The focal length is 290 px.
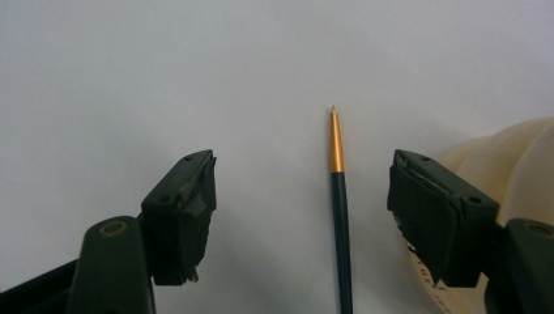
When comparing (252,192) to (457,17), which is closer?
(252,192)

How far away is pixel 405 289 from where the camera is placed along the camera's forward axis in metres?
0.16

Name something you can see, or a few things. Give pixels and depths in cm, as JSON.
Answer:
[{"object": "dark pen", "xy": [340, 196], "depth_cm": 15.9}]

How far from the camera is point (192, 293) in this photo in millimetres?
155

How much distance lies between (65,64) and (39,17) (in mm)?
38

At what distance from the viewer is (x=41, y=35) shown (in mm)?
180

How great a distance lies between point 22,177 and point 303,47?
185 millimetres

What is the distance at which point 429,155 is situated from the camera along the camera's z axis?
16.9cm

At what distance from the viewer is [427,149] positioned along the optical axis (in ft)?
0.56

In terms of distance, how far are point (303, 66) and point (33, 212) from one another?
0.18 meters

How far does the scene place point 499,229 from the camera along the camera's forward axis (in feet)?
0.22

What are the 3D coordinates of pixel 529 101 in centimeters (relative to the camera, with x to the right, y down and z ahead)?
(15.8, -3.4, 17.6)

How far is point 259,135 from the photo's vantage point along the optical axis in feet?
0.56

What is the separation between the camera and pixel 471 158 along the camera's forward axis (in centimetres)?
11.9

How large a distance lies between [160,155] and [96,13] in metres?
0.10

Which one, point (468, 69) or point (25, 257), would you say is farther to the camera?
point (468, 69)

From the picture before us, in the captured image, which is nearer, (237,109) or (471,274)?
(471,274)

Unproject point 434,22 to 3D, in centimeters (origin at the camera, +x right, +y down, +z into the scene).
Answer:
(10.4, -8.8, 18.5)
